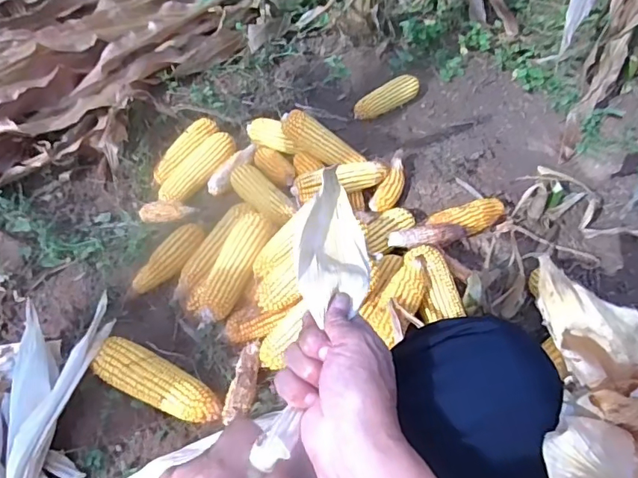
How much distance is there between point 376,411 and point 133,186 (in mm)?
867

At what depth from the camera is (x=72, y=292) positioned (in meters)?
0.856

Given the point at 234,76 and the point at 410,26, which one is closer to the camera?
the point at 234,76

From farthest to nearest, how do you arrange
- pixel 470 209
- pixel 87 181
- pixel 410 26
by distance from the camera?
pixel 410 26, pixel 87 181, pixel 470 209

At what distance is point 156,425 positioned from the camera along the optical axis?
0.700 meters

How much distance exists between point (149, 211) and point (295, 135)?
320 mm

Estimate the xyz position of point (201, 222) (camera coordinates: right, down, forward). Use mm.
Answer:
(-226, -32, 962)

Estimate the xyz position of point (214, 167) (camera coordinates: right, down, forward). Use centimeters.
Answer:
(-21.1, -14.6, 101.8)

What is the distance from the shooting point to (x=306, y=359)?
1.146ft

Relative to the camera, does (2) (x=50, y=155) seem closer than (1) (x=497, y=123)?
Yes

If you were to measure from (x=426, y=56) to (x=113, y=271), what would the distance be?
3.394ft

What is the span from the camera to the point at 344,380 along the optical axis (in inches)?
12.25

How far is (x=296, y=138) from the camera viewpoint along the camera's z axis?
3.260 ft

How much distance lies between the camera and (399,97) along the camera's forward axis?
1.234m

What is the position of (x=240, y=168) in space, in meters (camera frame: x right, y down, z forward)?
(-0.158, -0.142, 1.018)

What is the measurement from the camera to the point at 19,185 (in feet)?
3.269

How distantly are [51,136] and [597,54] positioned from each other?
1.294m

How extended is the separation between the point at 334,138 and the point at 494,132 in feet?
1.583

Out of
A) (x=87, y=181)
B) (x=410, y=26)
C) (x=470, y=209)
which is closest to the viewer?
(x=470, y=209)

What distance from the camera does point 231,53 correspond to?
1.314 metres

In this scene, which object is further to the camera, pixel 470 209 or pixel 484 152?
pixel 484 152

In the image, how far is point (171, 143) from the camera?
1.059 m

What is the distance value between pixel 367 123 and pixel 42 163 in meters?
0.707
